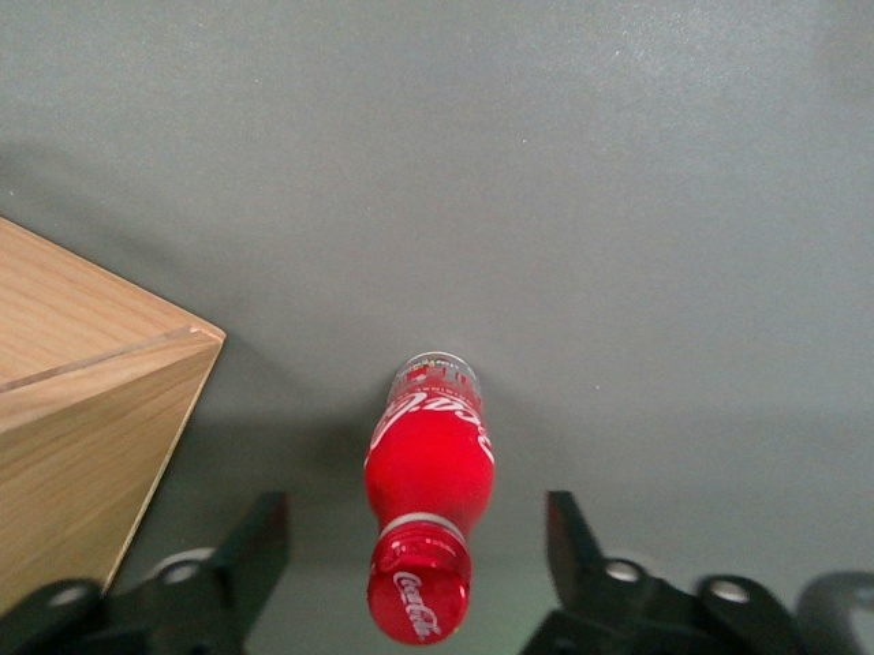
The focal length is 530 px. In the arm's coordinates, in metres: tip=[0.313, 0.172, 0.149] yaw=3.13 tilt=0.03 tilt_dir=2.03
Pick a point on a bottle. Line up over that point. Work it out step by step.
Bottle: at (429, 464)
Going straight down, the gripper lands at: (410, 508)
Error right in the picture ≈ 0.005 m
Error up in the picture ≈ 0.001 m
Picture right, in the arm's axes = (cos(yaw), sin(yaw)) = (cos(3.13), sin(3.13)) = (-1.000, 0.012)
Picture up, in the arm's axes = (-sin(yaw), cos(yaw)) = (-0.012, -1.000)
Move = error right · picture right + error up · picture up = 0.005 · (-1.000, 0.012) + 0.001 · (-0.012, -1.000) = (-0.005, -0.001) m
New position = tip + move = (0.313, 0.172) + (-0.005, -0.001) = (0.308, 0.171) m
Distance to move = √((-0.005)² + (-0.001)²) = 0.005 m
Lined up before the move (within 0.02 m)? 0.005 < 0.02, so yes
